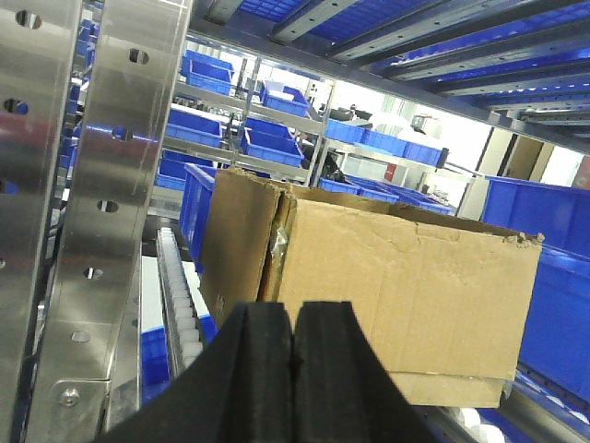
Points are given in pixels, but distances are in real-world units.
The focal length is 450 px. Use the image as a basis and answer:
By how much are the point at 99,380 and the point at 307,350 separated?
30.7 cm

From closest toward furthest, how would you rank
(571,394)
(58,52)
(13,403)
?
(58,52), (13,403), (571,394)

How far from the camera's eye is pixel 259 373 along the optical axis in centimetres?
8.7

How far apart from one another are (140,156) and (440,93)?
0.847m

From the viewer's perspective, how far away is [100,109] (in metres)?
0.279

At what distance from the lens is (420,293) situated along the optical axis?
45.8 cm

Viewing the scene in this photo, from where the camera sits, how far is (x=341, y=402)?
0.252 ft

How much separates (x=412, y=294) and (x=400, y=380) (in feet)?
0.346

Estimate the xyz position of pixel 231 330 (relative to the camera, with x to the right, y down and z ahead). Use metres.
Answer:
(-0.011, 0.028, 0.099)

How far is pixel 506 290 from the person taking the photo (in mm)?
488

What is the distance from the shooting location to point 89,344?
32.9 cm

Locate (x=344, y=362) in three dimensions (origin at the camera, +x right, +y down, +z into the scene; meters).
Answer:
(0.012, 0.031, 0.087)

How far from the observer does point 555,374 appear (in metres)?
0.639

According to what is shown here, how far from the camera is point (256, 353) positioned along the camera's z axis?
92 millimetres

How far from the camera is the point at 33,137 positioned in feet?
0.837

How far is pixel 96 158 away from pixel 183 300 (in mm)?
362

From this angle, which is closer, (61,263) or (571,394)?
(61,263)

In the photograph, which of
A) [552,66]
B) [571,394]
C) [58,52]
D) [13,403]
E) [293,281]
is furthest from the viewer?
[552,66]

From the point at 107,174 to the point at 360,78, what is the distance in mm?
763

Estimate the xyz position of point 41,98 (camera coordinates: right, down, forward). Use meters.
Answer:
(-0.132, -0.056, 0.251)

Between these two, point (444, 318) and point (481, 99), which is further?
point (481, 99)

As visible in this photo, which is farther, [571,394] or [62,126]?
[571,394]

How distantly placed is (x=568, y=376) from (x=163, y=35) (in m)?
0.665
